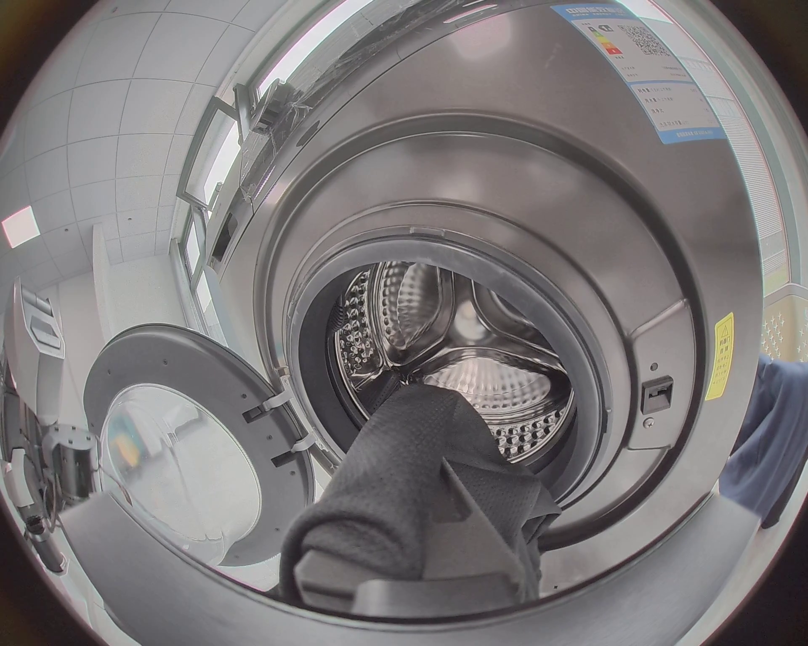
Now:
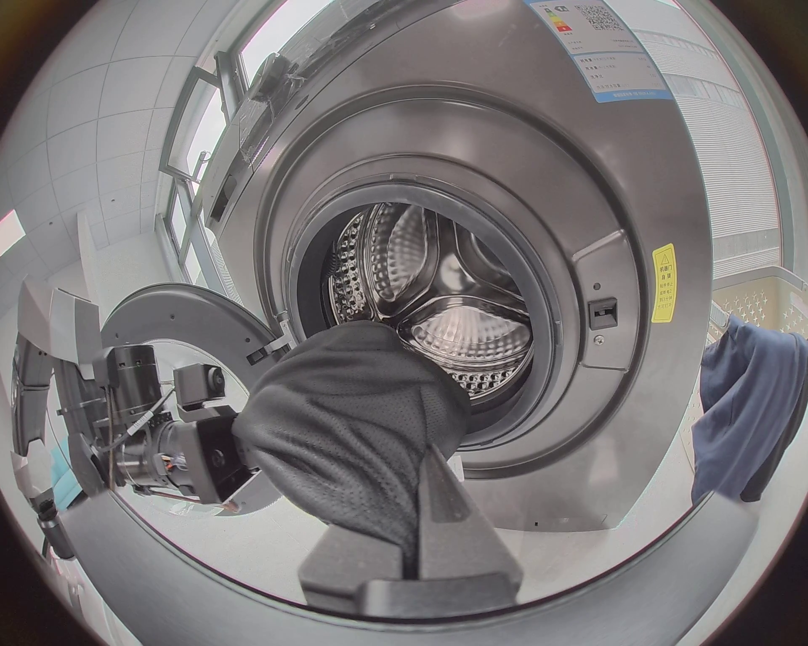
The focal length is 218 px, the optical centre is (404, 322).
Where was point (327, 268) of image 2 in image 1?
[333, 323]
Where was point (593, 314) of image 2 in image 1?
[646, 397]
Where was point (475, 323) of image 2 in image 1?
[491, 372]
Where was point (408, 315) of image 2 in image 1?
[420, 364]
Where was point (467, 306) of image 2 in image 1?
[485, 357]
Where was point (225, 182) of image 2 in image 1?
[226, 220]
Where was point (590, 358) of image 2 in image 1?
[636, 441]
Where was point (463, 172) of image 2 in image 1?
[503, 227]
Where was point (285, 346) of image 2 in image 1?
[286, 403]
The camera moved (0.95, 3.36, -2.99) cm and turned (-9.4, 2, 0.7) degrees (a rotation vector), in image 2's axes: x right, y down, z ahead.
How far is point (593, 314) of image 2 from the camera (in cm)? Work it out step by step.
Same point in image 1: (646, 397)
Lens distortion: too large to triangulate
Depth by eye ≈ 12.6 cm
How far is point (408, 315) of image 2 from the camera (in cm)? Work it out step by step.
Same point in image 1: (420, 364)
Lens distortion: small
Corrected for the turn = (420, 364) rotated by (9.4, -2, -0.7) degrees = (412, 328)
Disparity in y = 328 − 315 = 13 px
Pixels from centre = 328 − 322 = 6 px
Depth = (focal length × move down − pixels from centre × move ahead) ÷ disparity = (218 × 3.36 − 6 × (-2.99)) ÷ 13 = (732.48 − (-17.94)) ÷ 13 = 750.42 ÷ 13 = 57.7 cm
